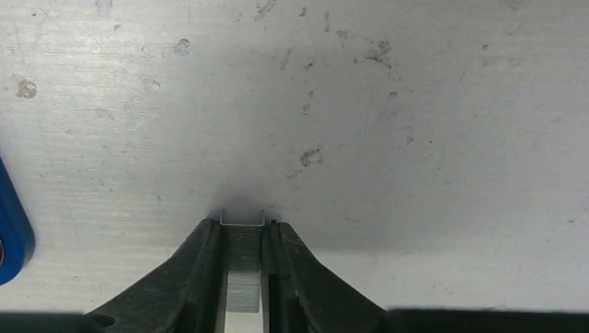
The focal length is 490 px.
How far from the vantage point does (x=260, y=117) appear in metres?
0.130

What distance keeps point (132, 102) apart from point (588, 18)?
11.5cm

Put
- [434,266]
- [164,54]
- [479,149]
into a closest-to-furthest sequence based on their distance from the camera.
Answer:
[164,54] → [479,149] → [434,266]

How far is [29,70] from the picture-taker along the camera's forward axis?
118mm

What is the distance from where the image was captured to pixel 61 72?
119mm

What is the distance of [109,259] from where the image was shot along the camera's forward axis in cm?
15.2

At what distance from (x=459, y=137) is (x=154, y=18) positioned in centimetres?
8.6

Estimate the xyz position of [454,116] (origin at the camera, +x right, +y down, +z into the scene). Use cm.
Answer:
(4.3, -1.3, 13.4)

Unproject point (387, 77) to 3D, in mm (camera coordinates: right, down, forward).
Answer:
(23, -23, 127)

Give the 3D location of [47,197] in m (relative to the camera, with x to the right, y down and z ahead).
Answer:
(-0.073, 0.009, 0.139)

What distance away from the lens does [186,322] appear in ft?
0.237

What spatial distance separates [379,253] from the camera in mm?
158

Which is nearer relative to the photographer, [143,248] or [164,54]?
[164,54]

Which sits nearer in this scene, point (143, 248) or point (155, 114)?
point (155, 114)

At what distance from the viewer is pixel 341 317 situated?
7.5cm

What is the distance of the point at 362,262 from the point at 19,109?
112mm

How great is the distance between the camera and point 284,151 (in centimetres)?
13.6

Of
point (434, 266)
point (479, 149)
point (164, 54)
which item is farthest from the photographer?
point (434, 266)

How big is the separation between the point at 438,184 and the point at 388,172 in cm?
1.6

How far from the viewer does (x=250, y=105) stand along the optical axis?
0.420 ft

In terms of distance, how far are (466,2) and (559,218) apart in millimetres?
77

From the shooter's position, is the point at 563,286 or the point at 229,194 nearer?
the point at 229,194

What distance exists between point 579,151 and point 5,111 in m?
0.158
